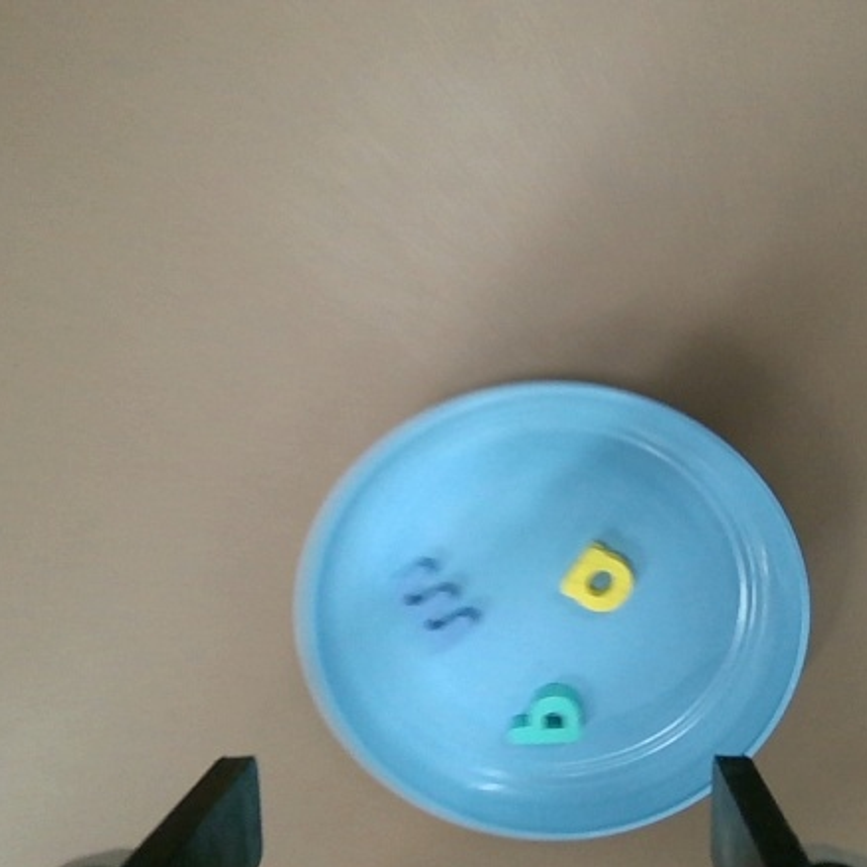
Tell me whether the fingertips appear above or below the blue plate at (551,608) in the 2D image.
below
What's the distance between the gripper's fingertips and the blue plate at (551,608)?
15.8 cm
